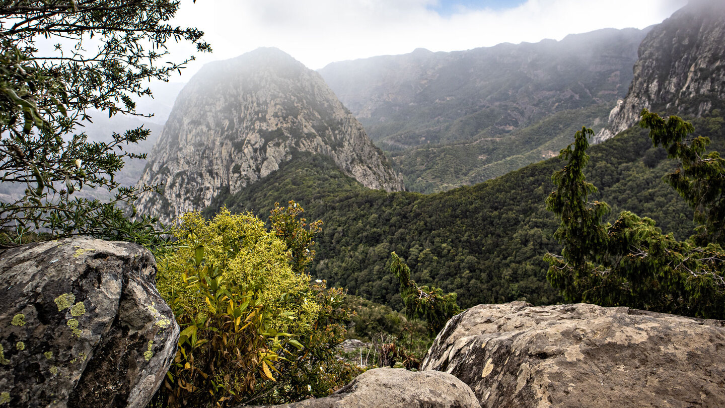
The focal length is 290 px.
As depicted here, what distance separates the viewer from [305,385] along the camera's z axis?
2.58 meters

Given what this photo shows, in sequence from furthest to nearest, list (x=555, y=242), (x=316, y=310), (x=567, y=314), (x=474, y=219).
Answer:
(x=474, y=219)
(x=555, y=242)
(x=567, y=314)
(x=316, y=310)

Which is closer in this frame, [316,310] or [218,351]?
[218,351]

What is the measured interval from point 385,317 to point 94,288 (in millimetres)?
20858

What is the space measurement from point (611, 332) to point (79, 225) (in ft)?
15.0

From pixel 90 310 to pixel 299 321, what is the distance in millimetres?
1404

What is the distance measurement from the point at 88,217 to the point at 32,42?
75.4 inches

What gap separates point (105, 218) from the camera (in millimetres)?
2256

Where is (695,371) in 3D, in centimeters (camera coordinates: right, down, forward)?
(264, 133, 230)

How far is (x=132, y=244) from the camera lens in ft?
6.60

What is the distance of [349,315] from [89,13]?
14.6 ft

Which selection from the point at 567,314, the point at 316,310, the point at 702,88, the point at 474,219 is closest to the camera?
the point at 316,310

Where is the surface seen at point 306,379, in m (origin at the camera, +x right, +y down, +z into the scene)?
(-0.50, 1.56, 2.57)

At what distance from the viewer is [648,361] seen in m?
2.43

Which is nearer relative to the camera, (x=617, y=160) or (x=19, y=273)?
(x=19, y=273)

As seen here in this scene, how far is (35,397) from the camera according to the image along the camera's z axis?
1329mm

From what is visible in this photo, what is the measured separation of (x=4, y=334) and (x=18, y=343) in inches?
2.8

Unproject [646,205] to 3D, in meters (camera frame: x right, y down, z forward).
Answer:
(43.94, 0.27, 44.94)

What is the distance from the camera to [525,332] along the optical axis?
3.21 meters

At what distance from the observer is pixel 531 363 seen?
8.70 ft

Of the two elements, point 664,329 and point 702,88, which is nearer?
point 664,329

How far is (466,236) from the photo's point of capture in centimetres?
4866

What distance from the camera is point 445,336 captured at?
16.2 ft
